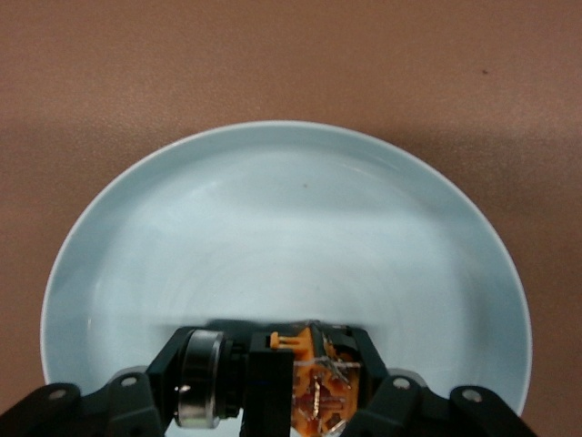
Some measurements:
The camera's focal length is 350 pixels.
Need to know the nearer one: the surface at (139, 329) or the surface at (186, 380).

The surface at (186, 380)

Need to know the nearer one: the surface at (536, 334) or the orange switch @ (314, 382).

The orange switch @ (314, 382)

So how far away from us is the surface at (87, 106) in this picture?

13.8 cm

depth from camera for the surface at (385, 109)

13.4 cm

Give me the range from the camera to the surface at (319, 320).

14.9 cm

What is the direct line distance between the surface at (139, 329) and the surface at (328, 71)?

13.1 cm

